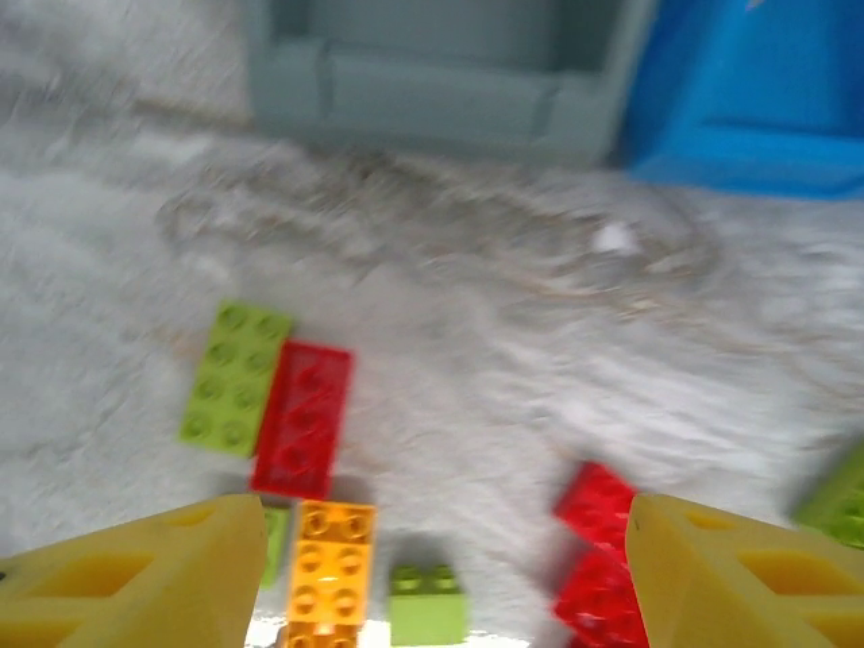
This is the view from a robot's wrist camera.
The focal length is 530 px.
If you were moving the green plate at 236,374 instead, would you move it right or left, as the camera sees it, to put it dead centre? right
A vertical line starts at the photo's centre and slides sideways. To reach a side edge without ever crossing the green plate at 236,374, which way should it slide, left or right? right
